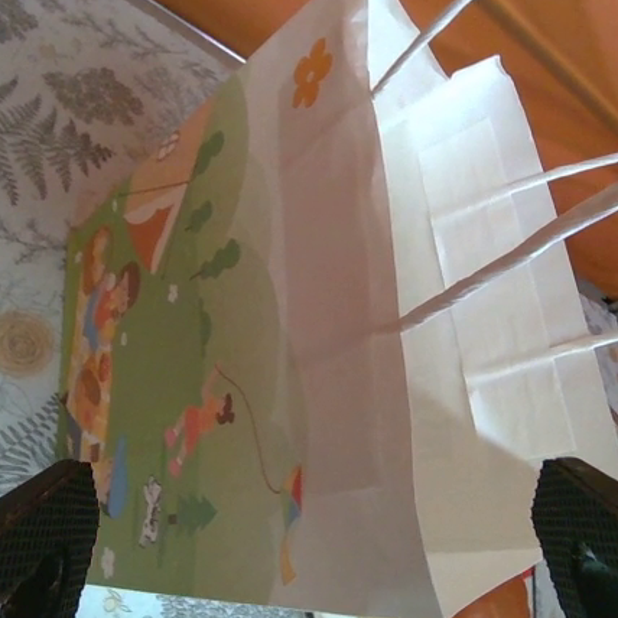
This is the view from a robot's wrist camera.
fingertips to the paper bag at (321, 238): 8.7 cm
